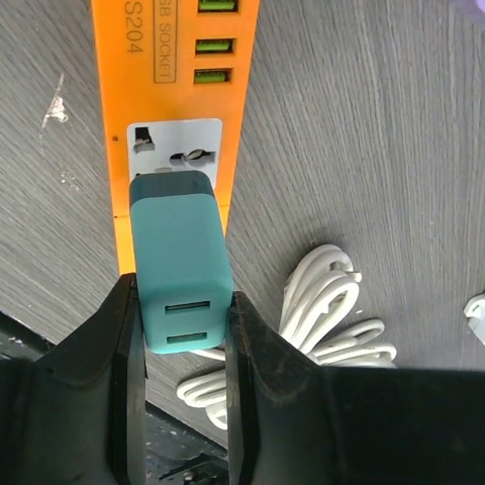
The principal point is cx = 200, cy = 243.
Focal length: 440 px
Can you work out the 3D position of the orange power strip relative to the camera? Please use x right, y down, z forward and give the numbers in inches.
Answer:
-0.3, -2.3, 5.1
Estimate where the teal plug is relative to the camera in 3D, returning x, y, z in inches with axes x right, y down, z forward.
Answer:
-0.2, -0.1, 4.8
